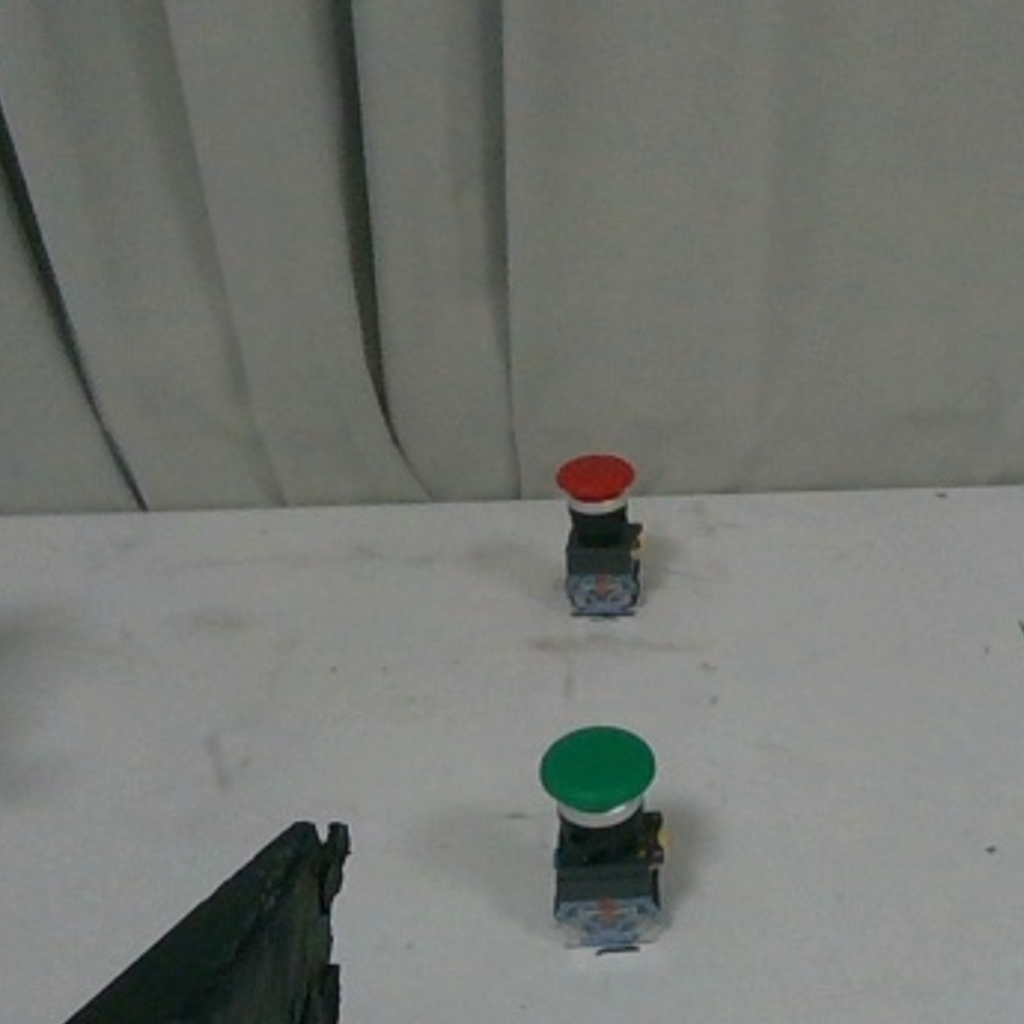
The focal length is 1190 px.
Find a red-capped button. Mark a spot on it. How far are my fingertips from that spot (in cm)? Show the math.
Where the fingertips would meet: at (767, 829), depth: about 10.0 cm
Red-capped button: at (596, 474), depth: about 57.8 cm
Forward = object depth - fingertip depth = 57.8 - 10.0 = 47.8 cm
Right of the fingertips: about -4.6 cm
Down from the fingertips: about -6.5 cm
Total distance = sqrt(forward^2 + right^2 + down^2) = sqrt(47.8^2 + (-4.6)^2 + (-6.5)^2) = 48.5 cm
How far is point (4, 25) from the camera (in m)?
0.537
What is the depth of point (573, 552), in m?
0.588
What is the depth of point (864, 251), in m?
0.619
